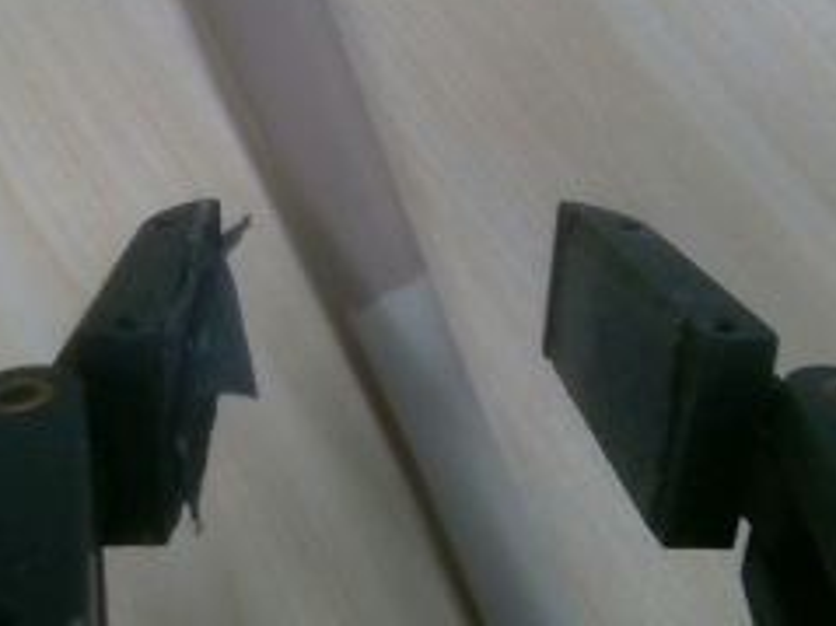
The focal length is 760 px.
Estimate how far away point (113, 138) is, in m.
0.145
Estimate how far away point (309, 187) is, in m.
0.144
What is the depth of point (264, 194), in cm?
14.4
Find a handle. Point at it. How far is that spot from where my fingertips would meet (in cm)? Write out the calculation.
Where the fingertips would meet: at (377, 250), depth ≈ 11.2 cm
Handle: at (278, 12), depth ≈ 15.2 cm
Forward = object depth - fingertip depth = 15.2 - 11.2 = 4.0 cm
Right of the fingertips ≈ -1.7 cm
Down from the fingertips ≈ -4.5 cm
Distance = sqrt(forward^2 + right^2 + down^2) = sqrt(4.0^2 + (-1.7)^2 + (-4.5)^2) = 6.3 cm
